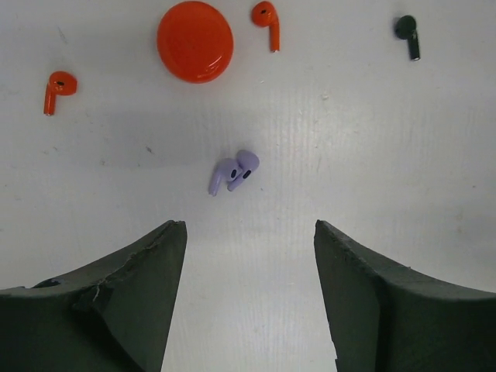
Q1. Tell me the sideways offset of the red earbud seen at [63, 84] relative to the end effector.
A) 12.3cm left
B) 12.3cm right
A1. A) 12.3cm left

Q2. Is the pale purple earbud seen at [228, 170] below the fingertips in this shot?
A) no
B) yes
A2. A) no

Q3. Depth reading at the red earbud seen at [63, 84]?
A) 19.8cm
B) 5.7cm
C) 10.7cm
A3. A) 19.8cm

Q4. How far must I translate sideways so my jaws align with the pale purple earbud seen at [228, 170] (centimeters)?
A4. 1.6cm left

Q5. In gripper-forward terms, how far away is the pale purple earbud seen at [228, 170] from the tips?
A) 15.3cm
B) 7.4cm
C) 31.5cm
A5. B) 7.4cm

